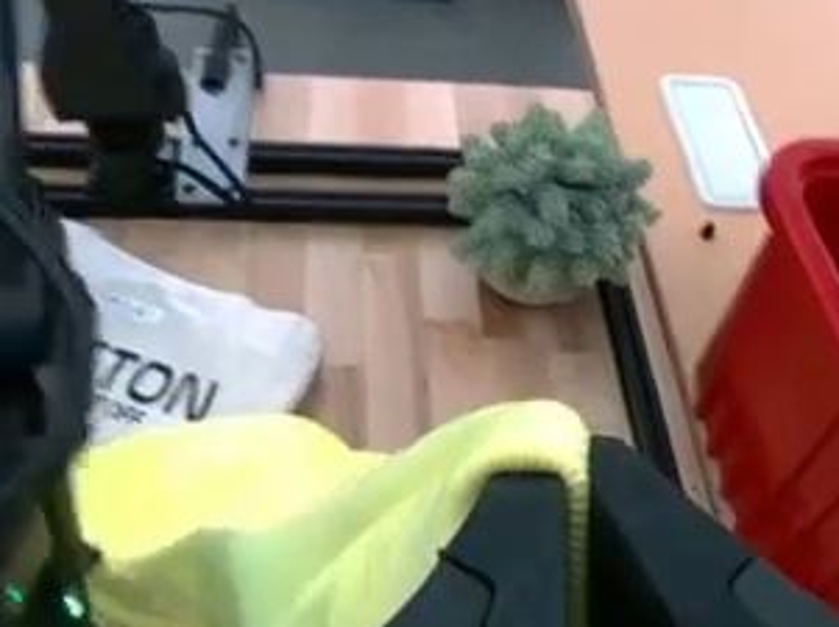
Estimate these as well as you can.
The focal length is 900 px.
(1) How broad is the small potted plant?
(A) 6.7 centimeters
(B) 12.6 centimeters
Solution: B
